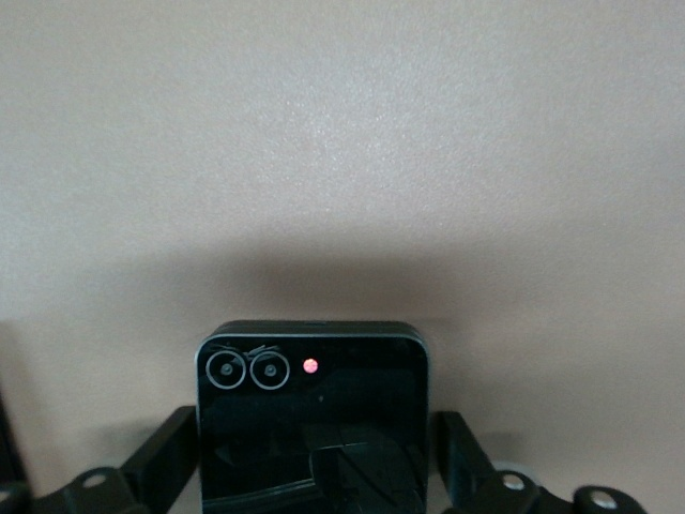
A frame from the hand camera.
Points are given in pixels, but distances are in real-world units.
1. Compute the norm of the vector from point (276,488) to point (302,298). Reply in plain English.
Point (302,298) lies at a distance from point (276,488) of about 5.9 centimetres.
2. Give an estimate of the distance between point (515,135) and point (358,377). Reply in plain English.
Straight-line distance, point (515,135) to point (358,377): 8.9 centimetres.
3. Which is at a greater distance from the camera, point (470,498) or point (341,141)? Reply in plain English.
Out of point (470,498) and point (341,141), the one further from the camera is point (341,141).
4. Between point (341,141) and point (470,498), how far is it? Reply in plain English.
The real-world distance between point (470,498) and point (341,141) is approximately 10.8 centimetres.
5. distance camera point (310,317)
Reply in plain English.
The range from the camera to point (310,317) is 13.6 centimetres.
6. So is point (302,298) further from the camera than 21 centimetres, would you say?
No.
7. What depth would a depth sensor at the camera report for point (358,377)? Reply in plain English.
Point (358,377) is at a depth of 12.4 centimetres.
